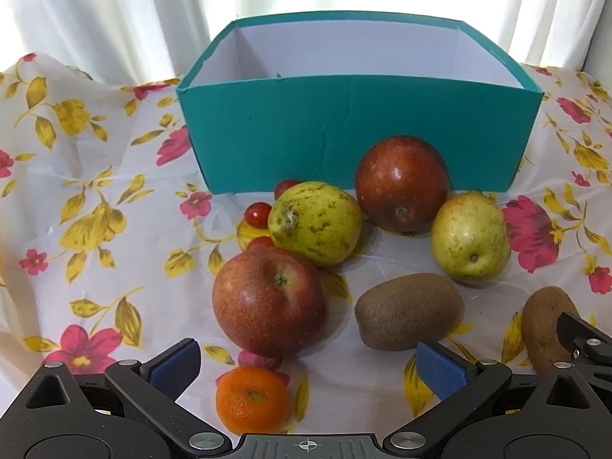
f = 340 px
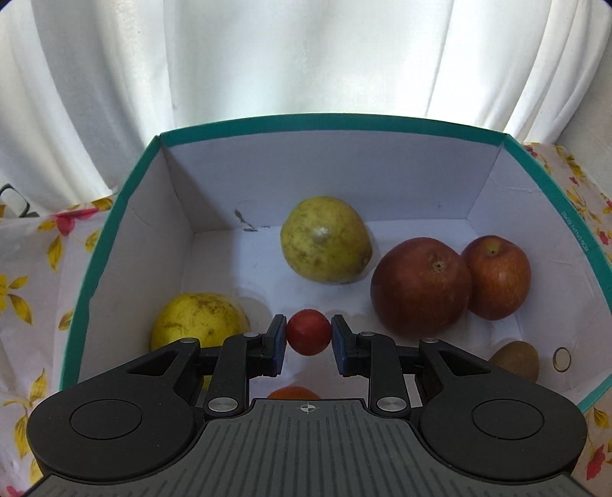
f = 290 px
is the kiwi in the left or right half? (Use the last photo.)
right

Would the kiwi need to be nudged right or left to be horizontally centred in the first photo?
left

